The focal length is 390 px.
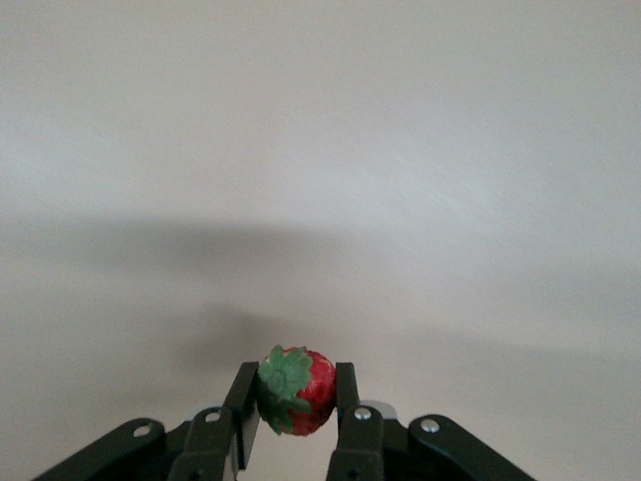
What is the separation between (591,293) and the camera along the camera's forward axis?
0.26m

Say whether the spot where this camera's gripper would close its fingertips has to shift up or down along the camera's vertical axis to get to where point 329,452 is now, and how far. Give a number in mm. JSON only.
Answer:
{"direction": "down", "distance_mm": 85}

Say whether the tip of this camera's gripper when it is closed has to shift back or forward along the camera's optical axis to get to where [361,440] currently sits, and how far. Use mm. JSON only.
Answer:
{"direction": "back", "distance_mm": 60}

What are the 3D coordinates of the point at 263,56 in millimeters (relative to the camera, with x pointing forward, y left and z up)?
(246, 38, 118)

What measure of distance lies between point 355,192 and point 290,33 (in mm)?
109

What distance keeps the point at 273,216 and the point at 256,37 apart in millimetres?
114

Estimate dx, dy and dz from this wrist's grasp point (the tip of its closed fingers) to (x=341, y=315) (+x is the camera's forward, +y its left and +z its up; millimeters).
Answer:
(95, -23, 11)

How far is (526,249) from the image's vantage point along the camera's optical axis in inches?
10.07

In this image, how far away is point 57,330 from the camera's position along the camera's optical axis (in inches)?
10.19

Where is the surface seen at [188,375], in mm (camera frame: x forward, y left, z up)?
(262, 91, -90)

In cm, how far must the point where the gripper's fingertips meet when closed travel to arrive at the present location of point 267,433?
12.6

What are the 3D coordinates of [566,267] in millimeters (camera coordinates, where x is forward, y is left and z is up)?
(257, -162, -17)

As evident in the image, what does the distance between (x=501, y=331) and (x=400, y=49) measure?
19.7cm

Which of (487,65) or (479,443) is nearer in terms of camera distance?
(479,443)

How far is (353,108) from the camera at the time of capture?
24.9 centimetres

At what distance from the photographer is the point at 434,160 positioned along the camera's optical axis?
252 mm

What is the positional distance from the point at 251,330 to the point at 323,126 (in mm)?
142

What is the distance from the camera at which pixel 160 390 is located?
26.3 centimetres

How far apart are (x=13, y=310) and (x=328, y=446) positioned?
0.760 feet

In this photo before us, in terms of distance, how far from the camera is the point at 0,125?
0.25 meters

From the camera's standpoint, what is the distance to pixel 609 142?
250mm

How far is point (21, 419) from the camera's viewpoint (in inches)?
10.35

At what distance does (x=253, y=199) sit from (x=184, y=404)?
0.484 feet

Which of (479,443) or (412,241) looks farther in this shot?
(412,241)
